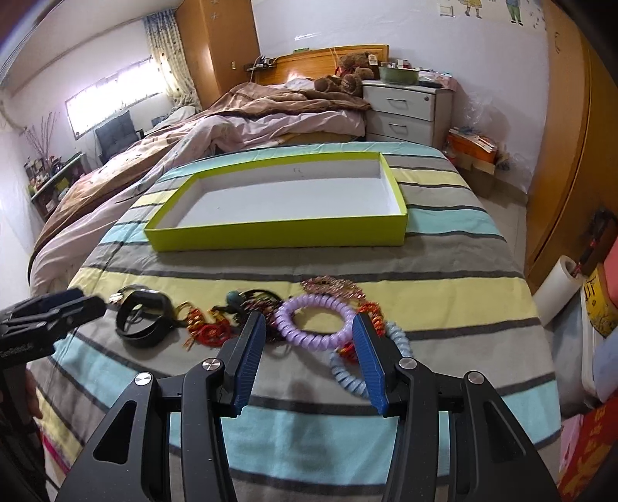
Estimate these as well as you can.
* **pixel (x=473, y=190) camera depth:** 111 centimetres
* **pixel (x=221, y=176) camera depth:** 33 centimetres
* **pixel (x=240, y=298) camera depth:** 17 centimetres
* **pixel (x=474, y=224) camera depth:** 21 centimetres
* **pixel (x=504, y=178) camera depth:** 103 centimetres
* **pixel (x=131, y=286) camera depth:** 21 centimetres
